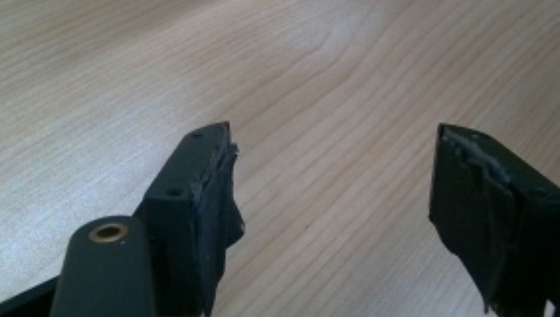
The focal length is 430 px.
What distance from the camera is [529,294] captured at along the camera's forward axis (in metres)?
0.076

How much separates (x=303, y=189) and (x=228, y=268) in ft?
0.137

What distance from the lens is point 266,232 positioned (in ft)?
0.520

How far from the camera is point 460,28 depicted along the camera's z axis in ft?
0.728

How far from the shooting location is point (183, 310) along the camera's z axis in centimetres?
7.8

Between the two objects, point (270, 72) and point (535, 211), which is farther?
point (270, 72)

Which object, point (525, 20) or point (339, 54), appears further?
point (525, 20)

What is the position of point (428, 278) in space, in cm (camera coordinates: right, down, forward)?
(5.9, 4.8, 17.1)

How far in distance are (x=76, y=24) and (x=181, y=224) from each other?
0.412 ft

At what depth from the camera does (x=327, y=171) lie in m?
0.174

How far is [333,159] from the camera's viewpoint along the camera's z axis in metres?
0.176

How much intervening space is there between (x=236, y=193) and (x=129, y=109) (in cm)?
5.0

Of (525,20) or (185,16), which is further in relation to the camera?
(525,20)

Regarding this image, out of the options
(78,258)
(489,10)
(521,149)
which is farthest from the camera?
(489,10)

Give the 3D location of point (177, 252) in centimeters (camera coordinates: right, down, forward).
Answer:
(-1.8, 1.6, 7.5)

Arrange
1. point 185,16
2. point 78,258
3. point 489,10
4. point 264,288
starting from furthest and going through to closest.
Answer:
point 489,10
point 185,16
point 264,288
point 78,258

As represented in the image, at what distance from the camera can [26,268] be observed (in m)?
0.134

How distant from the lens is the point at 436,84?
0.672 feet

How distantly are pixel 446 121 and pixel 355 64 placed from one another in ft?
0.167

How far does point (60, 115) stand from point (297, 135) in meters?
0.087

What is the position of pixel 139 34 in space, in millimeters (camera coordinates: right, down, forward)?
(-55, -49, 170)

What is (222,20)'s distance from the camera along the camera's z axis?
182mm

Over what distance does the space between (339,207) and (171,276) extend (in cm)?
10.3
